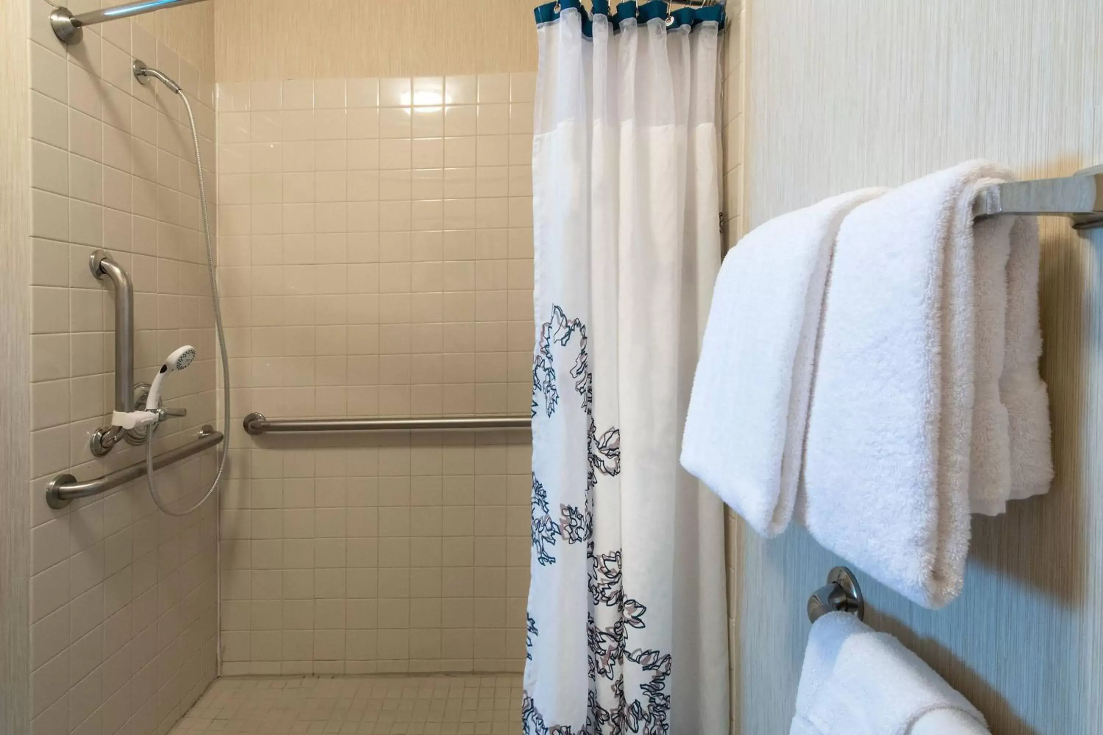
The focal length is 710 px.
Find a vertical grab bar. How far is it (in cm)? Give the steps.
Pixel: (121, 347)
Edges: (106, 453), (110, 255)
Size in the image = √((110 − 106)² + (453 − 255)²) = 198 px
True size ≈ 50.0 cm
Depth = focal length × true size / size in the image = 710 × 50.0 / 198 = 179.3 cm
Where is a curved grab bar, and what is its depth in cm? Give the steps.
Pixel: (124, 476)
Edges: (46, 500), (221, 436)
Size in the image = √((221 − 46)² + (500 − 436)²) = 186 px
True size ≈ 44.6 cm
Depth = focal length × true size / size in the image = 710 × 44.6 / 186 = 170.2 cm
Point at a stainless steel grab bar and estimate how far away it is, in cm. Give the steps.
Pixel: (378, 424)
Edges: (244, 424), (531, 422)
Size in the image = √((531 − 244)² + (424 − 422)²) = 287 px
True size ≈ 92.0 cm
Depth = focal length × true size / size in the image = 710 × 92.0 / 287 = 227.6 cm
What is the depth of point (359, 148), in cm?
228.3
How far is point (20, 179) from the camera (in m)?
1.57
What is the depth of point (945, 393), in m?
0.76
